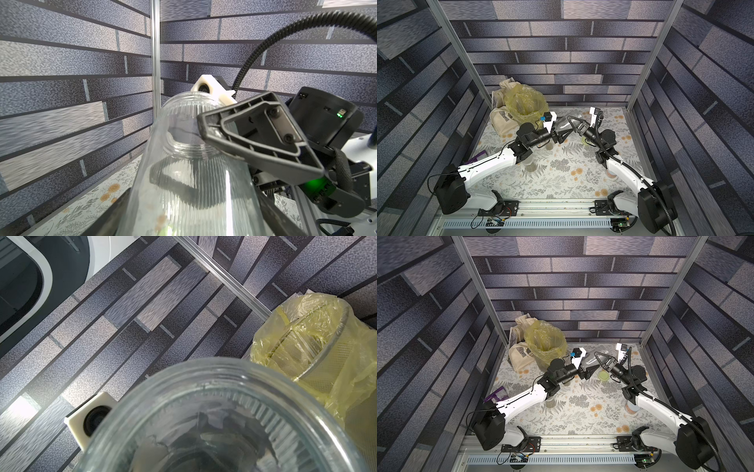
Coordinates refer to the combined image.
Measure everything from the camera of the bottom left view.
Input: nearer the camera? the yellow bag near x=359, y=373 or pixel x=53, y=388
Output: The yellow bag near x=359, y=373
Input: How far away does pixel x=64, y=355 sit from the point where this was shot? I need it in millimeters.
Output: 755 millimeters
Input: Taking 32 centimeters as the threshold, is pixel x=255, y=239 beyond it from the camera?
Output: Yes
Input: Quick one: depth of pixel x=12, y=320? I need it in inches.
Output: 79.7 inches
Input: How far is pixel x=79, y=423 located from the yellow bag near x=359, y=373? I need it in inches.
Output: 13.5 inches
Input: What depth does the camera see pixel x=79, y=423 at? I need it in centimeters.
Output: 15.4 centimeters
